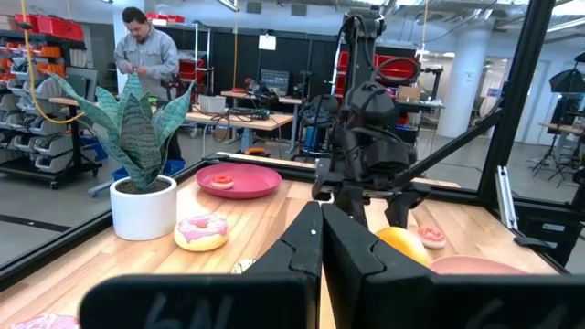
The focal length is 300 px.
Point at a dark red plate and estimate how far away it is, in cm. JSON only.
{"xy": [257, 179], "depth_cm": 73.2}
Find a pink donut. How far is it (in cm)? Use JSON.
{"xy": [202, 229], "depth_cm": 44.4}
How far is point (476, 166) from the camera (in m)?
3.899
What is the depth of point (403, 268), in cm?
6.0
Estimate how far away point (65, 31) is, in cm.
259.2
